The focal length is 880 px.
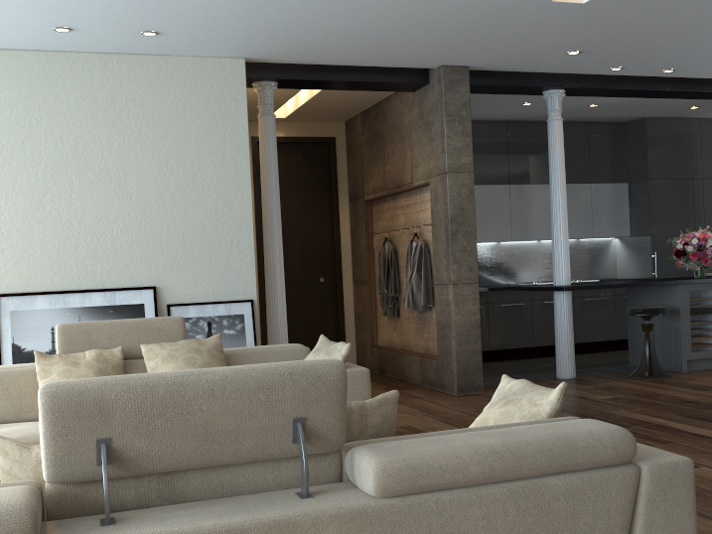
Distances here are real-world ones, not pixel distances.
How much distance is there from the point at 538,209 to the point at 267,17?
589 cm

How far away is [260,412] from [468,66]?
624cm

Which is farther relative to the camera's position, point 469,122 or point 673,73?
point 673,73

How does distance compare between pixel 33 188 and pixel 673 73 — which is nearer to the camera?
pixel 33 188

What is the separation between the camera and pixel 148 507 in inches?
91.8

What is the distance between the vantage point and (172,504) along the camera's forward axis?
2.35 meters

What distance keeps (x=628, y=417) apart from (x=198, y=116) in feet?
13.6

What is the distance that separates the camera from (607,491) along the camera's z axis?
245cm

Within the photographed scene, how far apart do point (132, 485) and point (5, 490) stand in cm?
32

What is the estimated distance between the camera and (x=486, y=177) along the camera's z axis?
11.0 meters

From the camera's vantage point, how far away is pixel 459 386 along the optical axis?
793 cm

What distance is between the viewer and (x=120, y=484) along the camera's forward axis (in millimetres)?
2298

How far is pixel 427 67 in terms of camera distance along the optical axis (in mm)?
8039

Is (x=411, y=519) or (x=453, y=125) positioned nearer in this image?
(x=411, y=519)

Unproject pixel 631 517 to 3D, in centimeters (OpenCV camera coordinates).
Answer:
(79, 72, 248)

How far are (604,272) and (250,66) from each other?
6.33m

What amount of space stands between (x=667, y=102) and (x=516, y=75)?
2825mm

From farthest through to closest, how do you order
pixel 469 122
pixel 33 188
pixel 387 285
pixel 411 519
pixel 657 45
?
1. pixel 387 285
2. pixel 469 122
3. pixel 657 45
4. pixel 33 188
5. pixel 411 519

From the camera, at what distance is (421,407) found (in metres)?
7.43

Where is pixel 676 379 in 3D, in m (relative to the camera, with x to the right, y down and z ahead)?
(3.06, 1.08, 8.28)

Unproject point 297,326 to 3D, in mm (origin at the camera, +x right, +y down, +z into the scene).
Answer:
(-701, 711, 10586)

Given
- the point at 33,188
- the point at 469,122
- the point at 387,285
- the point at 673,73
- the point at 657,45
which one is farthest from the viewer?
the point at 387,285

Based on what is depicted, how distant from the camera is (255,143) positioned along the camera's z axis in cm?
1037
